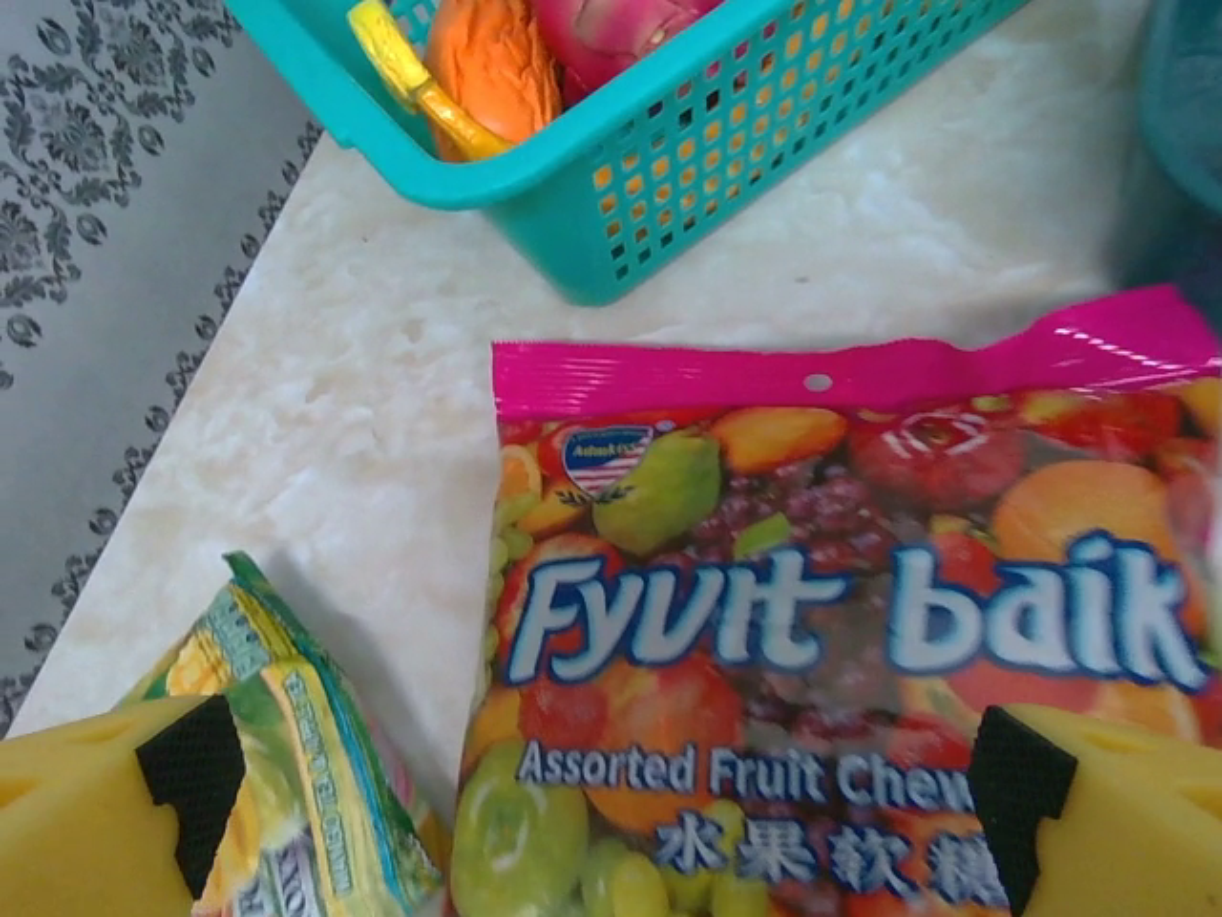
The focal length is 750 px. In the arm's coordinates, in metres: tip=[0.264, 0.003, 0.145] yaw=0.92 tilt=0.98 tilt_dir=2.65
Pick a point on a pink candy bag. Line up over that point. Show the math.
Pink candy bag: pixel (842, 631)
Spot straight below the gripper: (686, 800)
Offset right in the picture: about 0.037 m
Offset up in the picture: about 0.034 m
Picture right, in the arm's axes = (cos(yaw), sin(yaw)) = (cos(0.92), sin(0.92)) = (0.606, 0.796)
Picture up, in the arm's axes = (-sin(yaw), cos(yaw)) = (-0.796, 0.606)
Move = offset right * picture right + offset up * picture up = 0.037 * (0.606, 0.796) + 0.034 * (-0.796, 0.606) = (-0.005, 0.050) m
New position = tip + move = (0.264, 0.003) + (-0.005, 0.050) = (0.259, 0.053) m
Distance to move = sqrt((-0.005)^2 + 0.050^2) = 0.050 m
Lined up before moving (within 0.02 m)? 0.050 >= 0.02, so no
